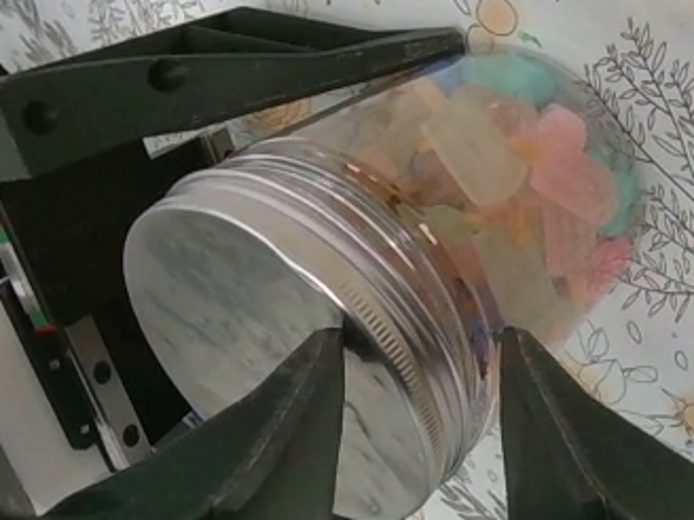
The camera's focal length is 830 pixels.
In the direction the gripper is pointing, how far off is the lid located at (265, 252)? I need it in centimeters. roughly 1.3 centimeters
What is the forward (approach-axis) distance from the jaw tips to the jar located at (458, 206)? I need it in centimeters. roughly 3.7 centimeters
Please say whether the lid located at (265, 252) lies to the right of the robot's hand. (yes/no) no
